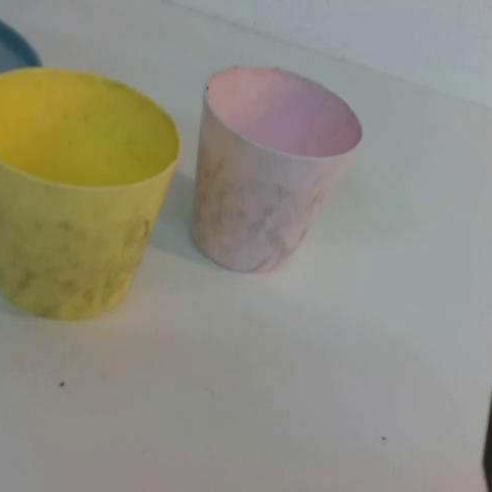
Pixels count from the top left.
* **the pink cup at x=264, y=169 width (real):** 0.080 m
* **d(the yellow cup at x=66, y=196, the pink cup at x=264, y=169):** 0.104 m
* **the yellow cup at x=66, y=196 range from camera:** 0.244 m
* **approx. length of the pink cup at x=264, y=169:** 0.120 m
